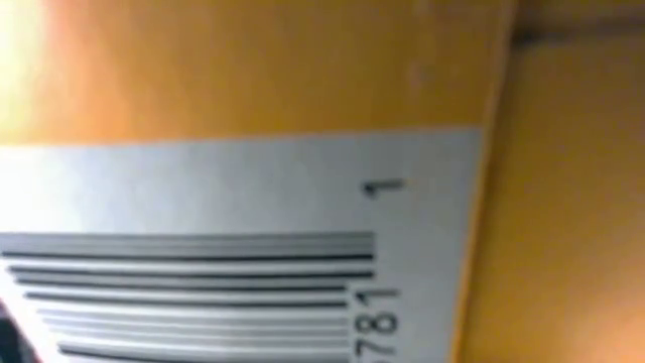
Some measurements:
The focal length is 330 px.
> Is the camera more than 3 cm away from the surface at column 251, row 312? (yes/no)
yes
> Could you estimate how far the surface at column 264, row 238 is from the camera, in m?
0.041
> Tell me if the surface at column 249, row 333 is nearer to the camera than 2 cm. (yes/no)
no
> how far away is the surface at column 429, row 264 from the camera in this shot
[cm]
4.1
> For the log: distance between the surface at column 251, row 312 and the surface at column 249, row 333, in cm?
0.4
